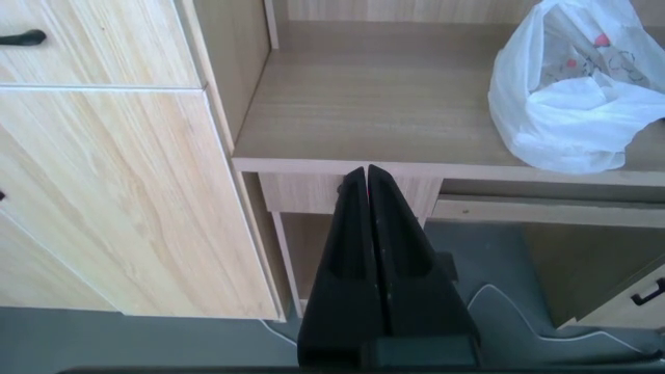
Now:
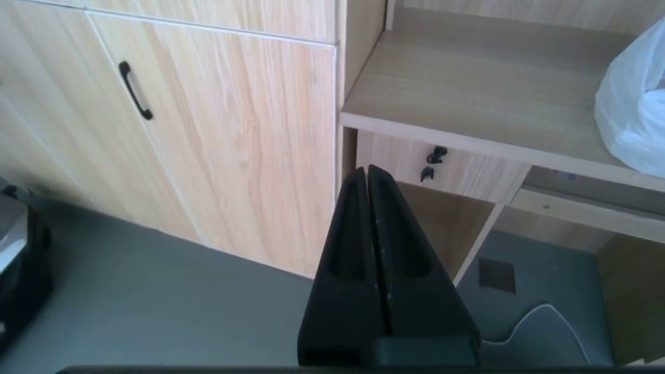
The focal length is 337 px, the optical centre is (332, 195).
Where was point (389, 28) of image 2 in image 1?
[275, 47]
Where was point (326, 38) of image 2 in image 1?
[190, 83]
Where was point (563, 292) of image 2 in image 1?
[499, 269]
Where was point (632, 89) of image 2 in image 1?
[517, 91]
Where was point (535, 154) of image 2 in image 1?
[444, 167]
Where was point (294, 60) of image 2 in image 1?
[160, 112]
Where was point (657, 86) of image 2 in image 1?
[538, 86]
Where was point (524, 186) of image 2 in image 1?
[440, 196]
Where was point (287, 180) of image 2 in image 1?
[195, 234]
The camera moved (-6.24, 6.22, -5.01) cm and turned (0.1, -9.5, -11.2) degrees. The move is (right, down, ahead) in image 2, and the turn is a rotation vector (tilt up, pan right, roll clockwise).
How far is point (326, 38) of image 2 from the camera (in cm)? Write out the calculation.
Same point in image 1: (190, 83)
Lens distortion: small
With the camera's turn undone = (190, 83) rotated by (-0.1, 9.5, 11.2) degrees = (274, 70)
Parallax in x = 274 − 326 = -52 px
Pixels from centre = 274 − 332 = -58 px
Depth = (focal length × move right − pixels from centre × move ahead) ÷ parallax = (337 × (-6.24) − (-58) × (-5.01)) ÷ (-52) = (-2102.88 − 290.58) ÷ (-52) = -2393.46 ÷ (-52) = 46.0 cm
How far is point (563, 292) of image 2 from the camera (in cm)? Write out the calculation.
Same point in image 1: (499, 269)
Lens distortion: small
With the camera's turn undone = (499, 269) rotated by (-0.1, 9.5, 11.2) degrees = (555, 317)
Parallax in y = 317 − 292 = 25 px
Pixels from centre = 317 − 195 = 122 px
Depth = (focal length × move down − pixels from centre × move ahead) ÷ parallax = (337 × 6.22 − 122 × (-5.01)) ÷ 25 = (2096.14 − (-611.22)) ÷ 25 = 2707.36 ÷ 25 = 108.3 cm
